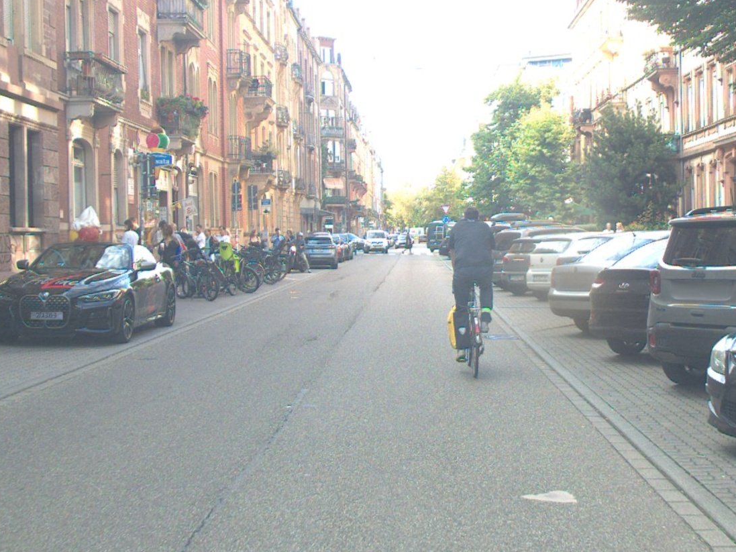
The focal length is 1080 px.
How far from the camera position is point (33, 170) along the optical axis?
23698 millimetres

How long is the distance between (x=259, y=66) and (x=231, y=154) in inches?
437

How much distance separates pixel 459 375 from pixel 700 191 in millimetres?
35441

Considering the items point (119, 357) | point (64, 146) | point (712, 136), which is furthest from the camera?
point (712, 136)

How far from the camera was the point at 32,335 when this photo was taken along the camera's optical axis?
14.7 m

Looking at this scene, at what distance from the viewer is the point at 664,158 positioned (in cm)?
4640

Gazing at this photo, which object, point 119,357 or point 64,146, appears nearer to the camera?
point 119,357

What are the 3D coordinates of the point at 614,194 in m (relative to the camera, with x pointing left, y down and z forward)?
(-10.53, -3.30, 45.67)

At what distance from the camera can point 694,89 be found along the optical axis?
44.8 meters

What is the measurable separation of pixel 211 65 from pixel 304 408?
1381 inches

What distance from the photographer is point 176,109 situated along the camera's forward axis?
34718 mm

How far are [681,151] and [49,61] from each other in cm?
3110

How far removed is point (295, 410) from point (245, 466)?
2.35 m

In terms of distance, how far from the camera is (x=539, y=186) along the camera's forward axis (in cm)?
7241

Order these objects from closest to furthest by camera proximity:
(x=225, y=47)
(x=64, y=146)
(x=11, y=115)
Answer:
(x=11, y=115), (x=64, y=146), (x=225, y=47)

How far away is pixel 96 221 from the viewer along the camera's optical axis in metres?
24.7

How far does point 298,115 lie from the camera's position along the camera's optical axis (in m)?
75.9

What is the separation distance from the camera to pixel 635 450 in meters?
7.69

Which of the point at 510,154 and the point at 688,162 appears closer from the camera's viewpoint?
the point at 688,162

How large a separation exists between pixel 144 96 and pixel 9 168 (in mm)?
11760

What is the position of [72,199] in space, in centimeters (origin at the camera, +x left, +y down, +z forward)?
(692, -173, 2594)

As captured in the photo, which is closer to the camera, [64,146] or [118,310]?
[118,310]

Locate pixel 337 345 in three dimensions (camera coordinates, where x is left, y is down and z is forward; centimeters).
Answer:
(42, 94, 1557)
